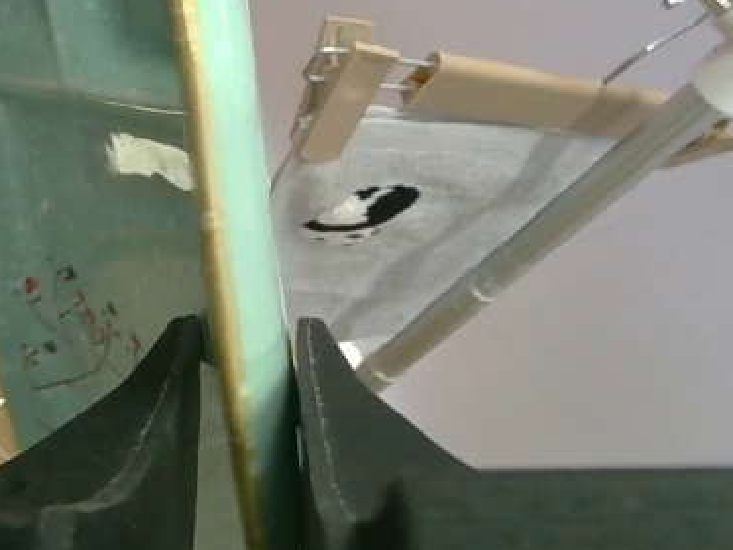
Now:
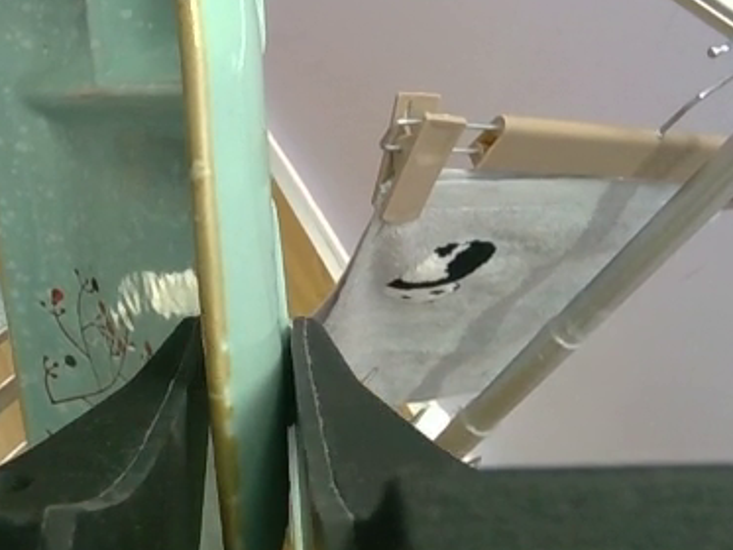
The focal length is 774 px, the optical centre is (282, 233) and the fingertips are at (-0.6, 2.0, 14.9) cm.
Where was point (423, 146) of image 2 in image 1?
[350, 79]
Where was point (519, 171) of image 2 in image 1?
[451, 115]
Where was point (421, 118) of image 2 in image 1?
[350, 48]
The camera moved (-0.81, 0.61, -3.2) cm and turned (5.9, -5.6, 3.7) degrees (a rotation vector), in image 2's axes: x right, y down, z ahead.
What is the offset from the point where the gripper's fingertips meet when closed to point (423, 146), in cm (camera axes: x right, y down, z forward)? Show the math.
Match in image 1: (350, 79)
Lens distortion: small
Corrected for the turn = (350, 79) rotated by (-5.9, 5.6, -3.7) degrees = (418, 153)
Shift in y = 153 - 146 = 7 px, too small to triangulate
Estimated depth ≈ 32.1 cm
Right of the camera = (x - centre x) × depth / focal length = (423 - 282) × 32.1 / 774 = 5.8 cm
Down from the camera = (y - centre y) × depth / focal length = (146 - 233) × 32.1 / 774 = -3.6 cm
Offset = (right, down, depth) - fingertips = (5.8, -3.6, 32.1) - (-0.6, 2.0, 14.9) = (6.4, -5.6, 17.2) cm
Between the fingers? no
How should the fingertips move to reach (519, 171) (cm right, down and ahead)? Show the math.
Match in image 1: (451, 115)
Lens distortion: small
Corrected for the turn = (451, 115) rotated by (-5.9, 5.6, -3.7) degrees = (524, 180)
Shift in y = 180 - 171 = 9 px, too small to triangulate
Estimated depth ≈ 35.7 cm
Right of the camera = (x - centre x) × depth / focal length = (519 - 282) × 35.7 / 774 = 10.9 cm
Down from the camera = (y - centre y) × depth / focal length = (171 - 233) × 35.7 / 774 = -2.9 cm
Offset = (right, down, depth) - fingertips = (10.9, -2.9, 35.7) - (-0.6, 2.0, 14.9) = (11.5, -4.9, 20.8) cm
Between the fingers? no
